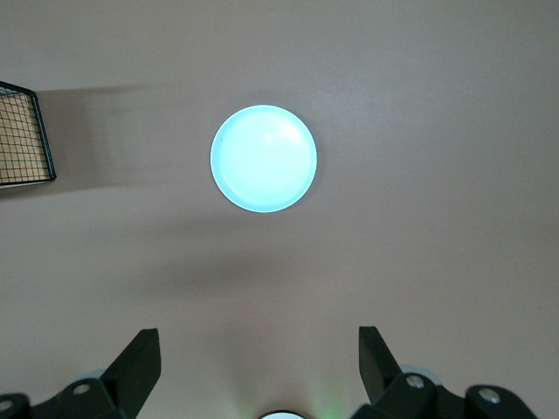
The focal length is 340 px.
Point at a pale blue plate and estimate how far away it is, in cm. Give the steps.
Location: (264, 159)
Edges: (210, 158), (317, 158)
Apparent size = 317 - 210 = 107 px
Actual size ~ 18.8 cm
Distance from the camera = focal length * actual size / apparent size = 340 * 18.8 / 107 = 59.7 cm
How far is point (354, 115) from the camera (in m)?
0.59
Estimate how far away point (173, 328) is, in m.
0.66
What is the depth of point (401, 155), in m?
0.60
